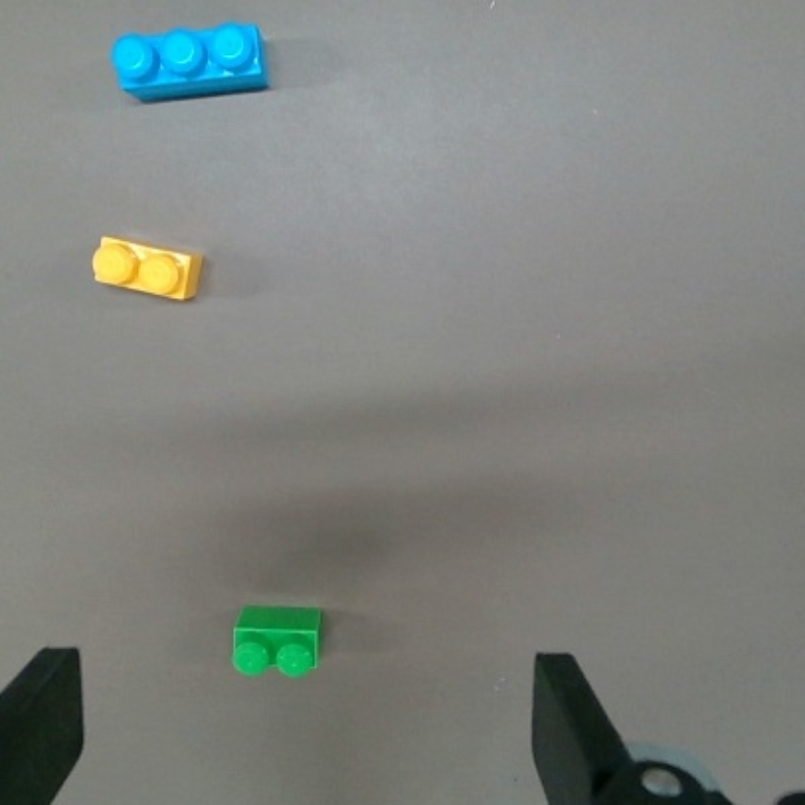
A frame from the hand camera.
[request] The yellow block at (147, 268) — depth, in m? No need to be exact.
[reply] 0.51m
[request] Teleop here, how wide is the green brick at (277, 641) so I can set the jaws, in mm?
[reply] 47mm
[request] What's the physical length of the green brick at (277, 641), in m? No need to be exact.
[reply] 0.07m
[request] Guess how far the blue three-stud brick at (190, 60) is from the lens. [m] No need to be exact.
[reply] 0.49m
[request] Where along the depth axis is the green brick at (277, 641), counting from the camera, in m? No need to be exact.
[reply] 0.56m
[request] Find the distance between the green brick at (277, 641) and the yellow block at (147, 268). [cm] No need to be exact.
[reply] 28cm
